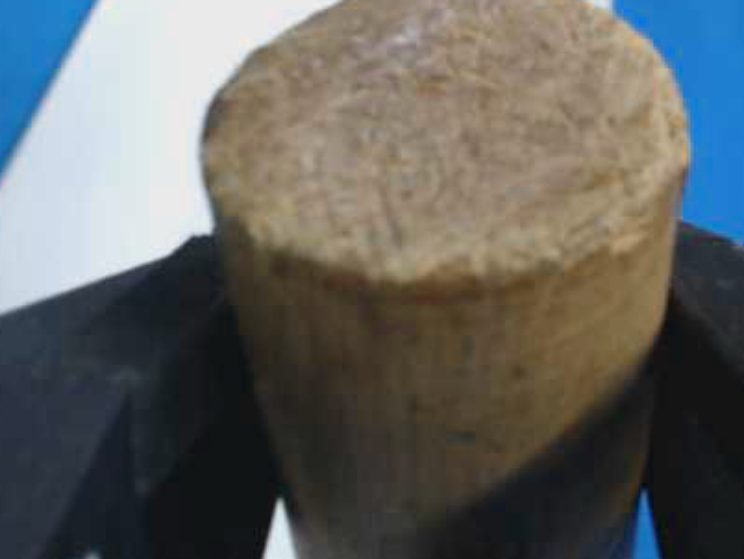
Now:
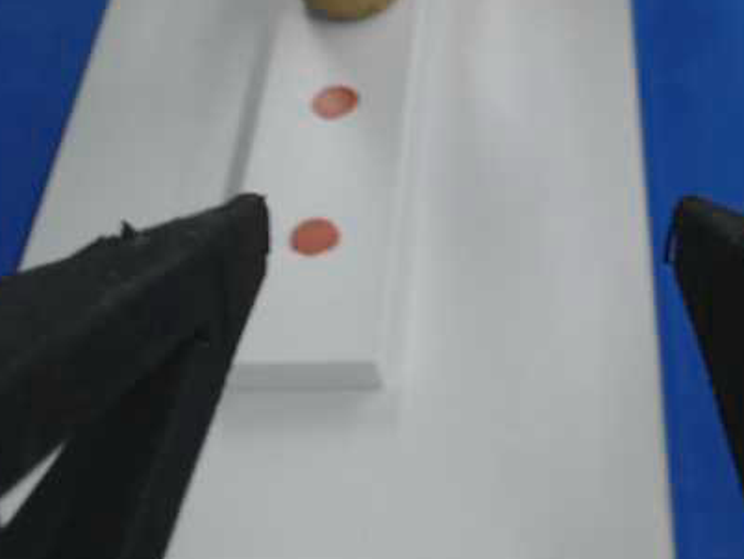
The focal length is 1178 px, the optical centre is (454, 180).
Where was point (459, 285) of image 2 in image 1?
out of view
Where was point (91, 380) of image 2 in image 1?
on the gripper
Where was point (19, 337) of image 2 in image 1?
on the gripper
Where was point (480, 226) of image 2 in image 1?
out of view
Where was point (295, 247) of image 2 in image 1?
out of view
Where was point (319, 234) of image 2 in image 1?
out of view
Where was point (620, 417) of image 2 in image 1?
out of view
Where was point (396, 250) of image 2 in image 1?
out of view
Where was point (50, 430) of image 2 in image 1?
on the gripper
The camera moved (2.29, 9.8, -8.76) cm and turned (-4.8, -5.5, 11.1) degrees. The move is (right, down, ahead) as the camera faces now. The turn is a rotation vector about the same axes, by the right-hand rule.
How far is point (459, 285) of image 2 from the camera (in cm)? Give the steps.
Match in image 1: out of view, so can't triangulate
Depth by eye ≈ 39.9 cm
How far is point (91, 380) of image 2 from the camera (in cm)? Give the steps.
Match in image 1: it moves with the camera, so can't triangulate
Depth by eye ≈ 11.0 cm
